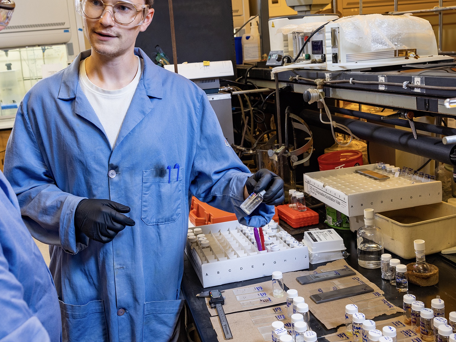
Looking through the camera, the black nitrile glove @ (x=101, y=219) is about 4.4 ft away.
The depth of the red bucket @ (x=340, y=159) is 7.0 ft.
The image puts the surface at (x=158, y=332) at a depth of 4.9 ft.
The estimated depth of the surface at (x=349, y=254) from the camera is 5.4 ft.
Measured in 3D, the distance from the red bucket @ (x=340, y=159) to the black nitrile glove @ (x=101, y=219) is 3.4 ft.
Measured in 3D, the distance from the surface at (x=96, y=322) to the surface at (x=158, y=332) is 0.5 ft.
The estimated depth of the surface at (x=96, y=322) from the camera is 4.9 ft.
